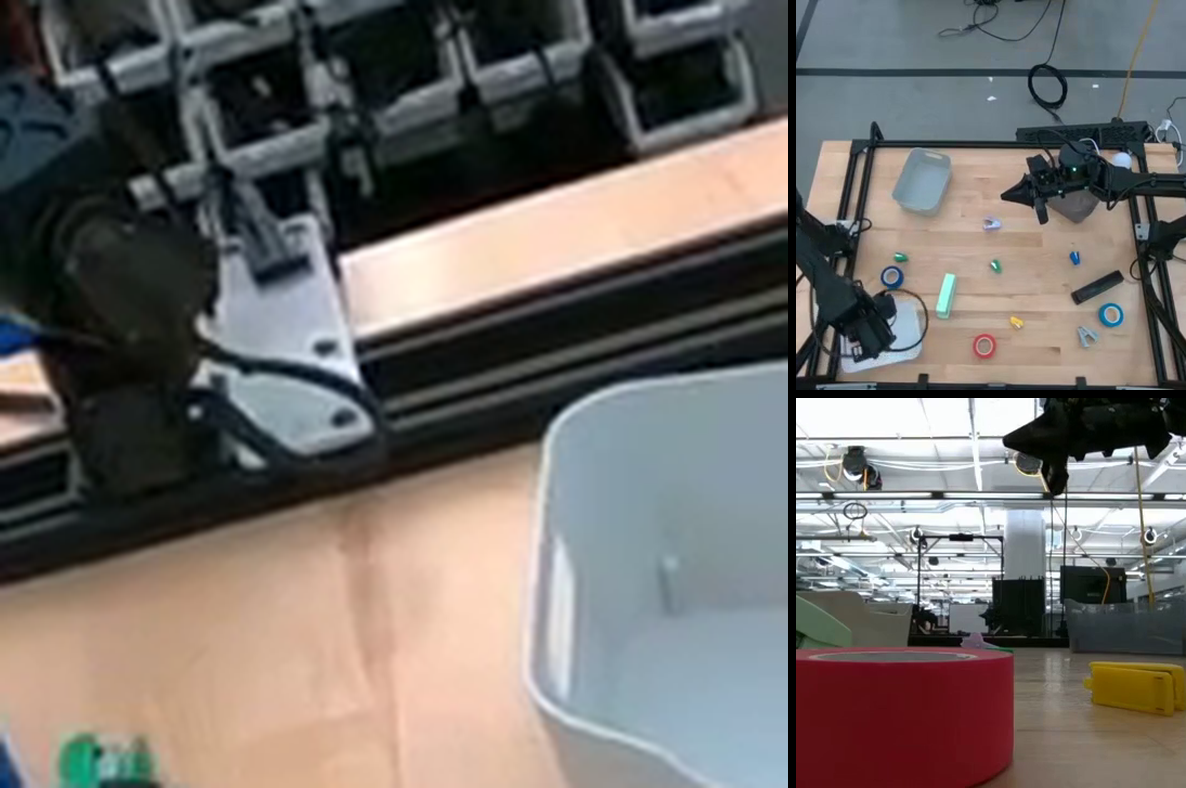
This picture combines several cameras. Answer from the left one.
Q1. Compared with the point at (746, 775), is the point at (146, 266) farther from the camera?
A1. yes

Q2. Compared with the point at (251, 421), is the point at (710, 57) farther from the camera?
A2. yes

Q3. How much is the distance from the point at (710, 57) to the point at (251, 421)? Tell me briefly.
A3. Best guess: 1.83 m.

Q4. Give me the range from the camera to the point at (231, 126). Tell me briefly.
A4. About 2.38 m.

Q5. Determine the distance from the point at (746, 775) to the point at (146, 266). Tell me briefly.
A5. Looks like 0.25 m.

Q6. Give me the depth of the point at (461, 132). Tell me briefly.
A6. Estimated at 2.36 m.

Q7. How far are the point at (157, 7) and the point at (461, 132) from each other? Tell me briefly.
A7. They're about 0.45 m apart.

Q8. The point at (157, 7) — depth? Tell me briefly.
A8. It's about 2.23 m away.

